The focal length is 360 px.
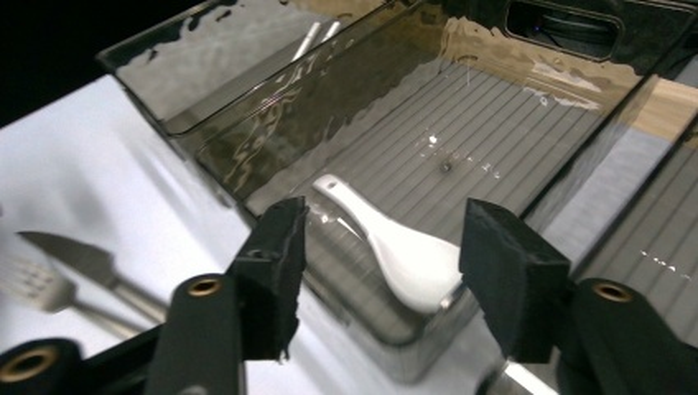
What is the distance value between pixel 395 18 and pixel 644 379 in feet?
0.901

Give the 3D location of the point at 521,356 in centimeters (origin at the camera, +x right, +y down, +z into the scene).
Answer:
(3.6, 3.3, 7.4)

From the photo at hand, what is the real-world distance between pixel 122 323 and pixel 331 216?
0.149m

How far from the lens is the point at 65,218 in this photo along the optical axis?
29.3 centimetres

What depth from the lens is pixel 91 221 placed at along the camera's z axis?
0.286 m

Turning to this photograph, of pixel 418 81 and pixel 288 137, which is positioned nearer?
pixel 288 137

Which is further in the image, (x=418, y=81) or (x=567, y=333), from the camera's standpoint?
(x=418, y=81)

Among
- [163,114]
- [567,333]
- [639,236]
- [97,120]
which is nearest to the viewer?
[567,333]

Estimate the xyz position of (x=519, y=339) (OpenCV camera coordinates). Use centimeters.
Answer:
(3.5, 2.9, 7.3)

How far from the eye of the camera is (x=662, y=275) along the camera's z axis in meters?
0.188

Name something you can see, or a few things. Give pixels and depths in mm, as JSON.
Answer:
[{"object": "white ceramic spoon", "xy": [404, 254], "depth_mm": 201}]

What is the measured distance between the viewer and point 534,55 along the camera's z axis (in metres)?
0.286

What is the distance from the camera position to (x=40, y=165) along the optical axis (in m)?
0.342

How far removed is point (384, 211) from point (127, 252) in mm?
189

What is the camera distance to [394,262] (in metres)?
0.200

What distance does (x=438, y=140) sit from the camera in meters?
0.275

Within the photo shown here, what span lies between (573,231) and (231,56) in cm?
33.7

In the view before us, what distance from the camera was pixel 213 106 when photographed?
1.158ft
